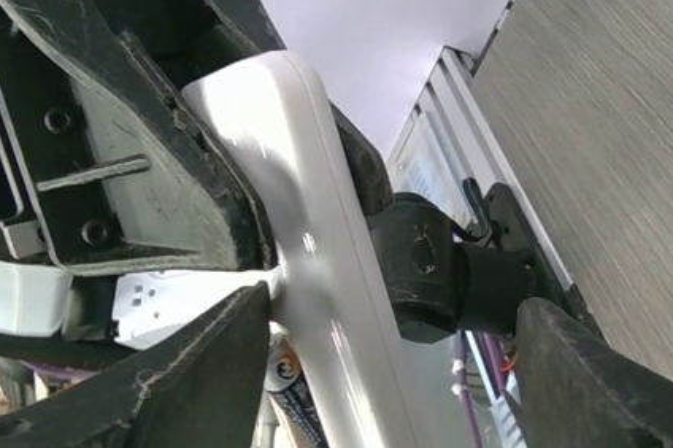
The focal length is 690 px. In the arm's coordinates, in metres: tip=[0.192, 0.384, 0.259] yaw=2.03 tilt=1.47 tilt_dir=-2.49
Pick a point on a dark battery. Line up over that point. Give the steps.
Dark battery: at (286, 383)
Where the gripper would land: (391, 304)
Error right in the picture ≈ -0.021 m
Error up in the picture ≈ -0.014 m
Picture right, in the arm's axes = (cos(yaw), sin(yaw)) = (cos(2.03), sin(2.03)) = (-0.443, 0.896)
Picture up, in the arm's axes = (-sin(yaw), cos(yaw)) = (-0.896, -0.443)
Move = error right · picture right + error up · picture up = -0.021 · (-0.443, 0.896) + (-0.014) · (-0.896, -0.443) = (0.022, -0.013) m
Target = tip + move = (0.192, 0.384) + (0.022, -0.013) = (0.214, 0.371) m
Length of the move = √(0.022² + (-0.013)²) = 0.026 m
Already lined up (within 0.02 m)? 0.026 ≥ 0.02, so no
